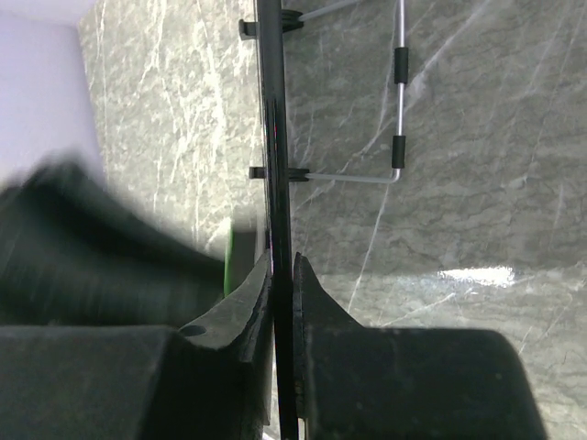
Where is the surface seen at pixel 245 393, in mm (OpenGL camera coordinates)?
(-9, -28, -57)

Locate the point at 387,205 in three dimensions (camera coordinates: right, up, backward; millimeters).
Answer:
(77, 11, -319)

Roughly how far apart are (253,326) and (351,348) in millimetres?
50

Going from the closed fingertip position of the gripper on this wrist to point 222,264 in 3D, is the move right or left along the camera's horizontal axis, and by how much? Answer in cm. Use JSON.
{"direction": "left", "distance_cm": 3.7}

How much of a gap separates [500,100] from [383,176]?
0.106 m

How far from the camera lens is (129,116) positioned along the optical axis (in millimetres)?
647

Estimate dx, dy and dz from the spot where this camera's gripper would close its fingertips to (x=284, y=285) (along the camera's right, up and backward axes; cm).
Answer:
(0.1, -0.1, 4.3)

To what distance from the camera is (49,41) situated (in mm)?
738

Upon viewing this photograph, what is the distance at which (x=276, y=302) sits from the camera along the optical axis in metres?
0.105

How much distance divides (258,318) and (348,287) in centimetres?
29.4

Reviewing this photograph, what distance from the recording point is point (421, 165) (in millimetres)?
291

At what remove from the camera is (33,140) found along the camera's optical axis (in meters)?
0.726

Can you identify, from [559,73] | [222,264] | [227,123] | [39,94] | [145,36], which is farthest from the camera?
[39,94]

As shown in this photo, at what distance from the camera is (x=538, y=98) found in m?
0.228

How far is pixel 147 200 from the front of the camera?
66.1 cm

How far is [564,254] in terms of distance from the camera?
234mm

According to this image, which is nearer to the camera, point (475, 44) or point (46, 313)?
point (46, 313)

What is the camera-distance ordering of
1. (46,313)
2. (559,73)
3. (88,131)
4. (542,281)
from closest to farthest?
(46,313) < (559,73) < (542,281) < (88,131)

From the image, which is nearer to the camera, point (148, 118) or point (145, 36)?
point (145, 36)

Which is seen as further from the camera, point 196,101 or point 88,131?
point 88,131

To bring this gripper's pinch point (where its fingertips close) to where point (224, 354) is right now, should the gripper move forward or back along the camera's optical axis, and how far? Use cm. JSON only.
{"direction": "back", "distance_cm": 10.5}

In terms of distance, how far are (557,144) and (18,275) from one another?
29.3 cm

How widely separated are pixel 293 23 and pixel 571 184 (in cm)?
27.2

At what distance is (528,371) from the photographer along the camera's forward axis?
263 mm

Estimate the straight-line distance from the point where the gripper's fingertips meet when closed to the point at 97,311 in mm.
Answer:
85

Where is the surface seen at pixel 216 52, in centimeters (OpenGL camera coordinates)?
(-10.4, 20.5, -44.3)

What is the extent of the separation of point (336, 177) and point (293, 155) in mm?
60
